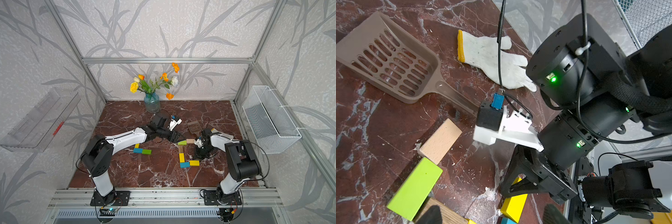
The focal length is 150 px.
Tell me how the hand must move, in its own frame, to be at the white glove at pixel (488, 57).
1. 0.8 centimeters to the left / 6.0 centimeters up / 29.0 centimeters forward
2. 0.8 centimeters to the left / 6.0 centimeters down / 29.0 centimeters forward
1.
